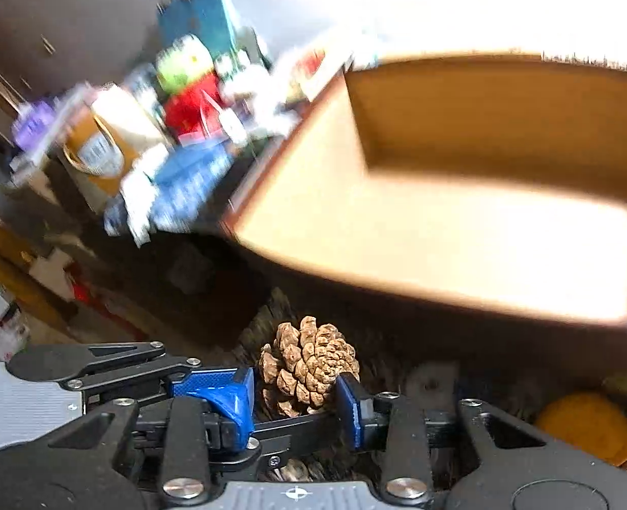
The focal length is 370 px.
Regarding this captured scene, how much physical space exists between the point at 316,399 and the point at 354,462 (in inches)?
5.30

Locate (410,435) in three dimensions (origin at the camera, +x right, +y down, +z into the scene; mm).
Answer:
(21, 38, 72)

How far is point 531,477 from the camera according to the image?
0.05m

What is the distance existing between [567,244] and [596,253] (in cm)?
2.6

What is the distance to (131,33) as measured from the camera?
886mm

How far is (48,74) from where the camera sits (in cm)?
122.9

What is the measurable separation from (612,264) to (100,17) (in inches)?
51.98

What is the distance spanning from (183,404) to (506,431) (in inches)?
2.97

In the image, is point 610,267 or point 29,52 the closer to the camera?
point 610,267

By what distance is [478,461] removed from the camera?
6.0 cm

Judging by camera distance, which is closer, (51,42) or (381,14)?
(381,14)

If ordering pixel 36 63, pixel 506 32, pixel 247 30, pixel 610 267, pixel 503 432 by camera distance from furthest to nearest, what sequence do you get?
pixel 36 63 > pixel 247 30 > pixel 506 32 > pixel 610 267 > pixel 503 432

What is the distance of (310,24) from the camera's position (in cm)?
66.5

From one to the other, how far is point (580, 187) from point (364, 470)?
11.51 inches

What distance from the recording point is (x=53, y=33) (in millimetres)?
998

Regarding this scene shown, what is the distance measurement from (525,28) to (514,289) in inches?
19.30

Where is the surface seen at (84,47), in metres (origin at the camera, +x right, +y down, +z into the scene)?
(-0.792, -0.757, 1.011)

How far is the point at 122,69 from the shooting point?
40.76 inches

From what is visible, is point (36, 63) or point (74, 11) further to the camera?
point (36, 63)

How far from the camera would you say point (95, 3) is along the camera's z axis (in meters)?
0.82

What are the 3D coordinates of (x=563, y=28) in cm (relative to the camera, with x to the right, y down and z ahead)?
(39.5, -36.6, 42.0)

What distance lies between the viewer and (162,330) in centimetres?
114.4

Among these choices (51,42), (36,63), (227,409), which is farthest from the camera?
(36,63)
